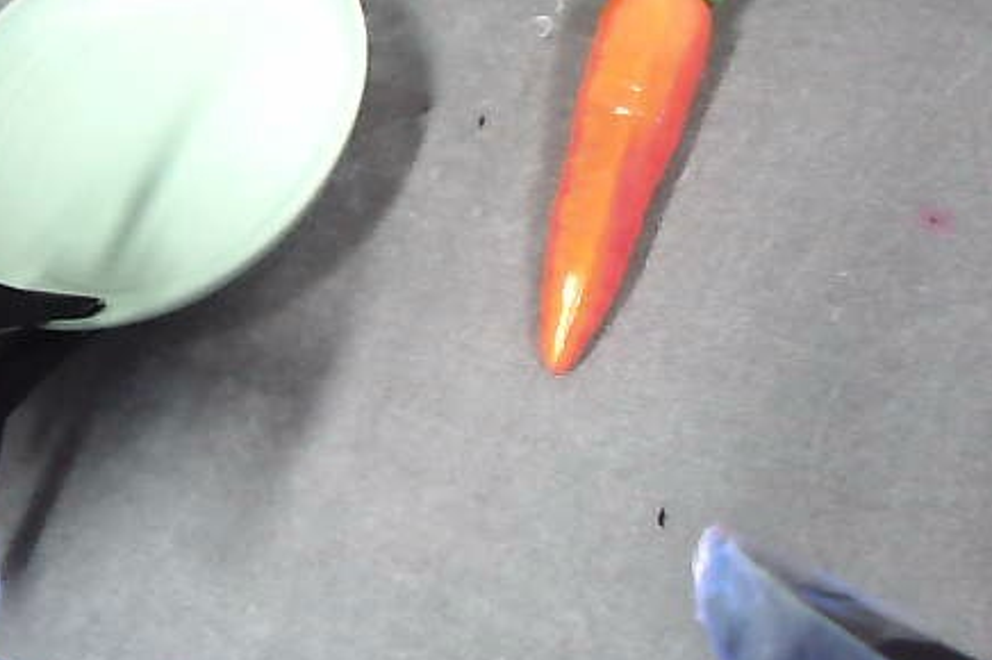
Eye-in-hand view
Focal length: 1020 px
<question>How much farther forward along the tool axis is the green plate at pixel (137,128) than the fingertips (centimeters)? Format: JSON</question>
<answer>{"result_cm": 32.8}</answer>
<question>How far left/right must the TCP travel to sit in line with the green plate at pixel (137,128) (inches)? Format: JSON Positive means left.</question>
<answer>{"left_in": 3.6}</answer>
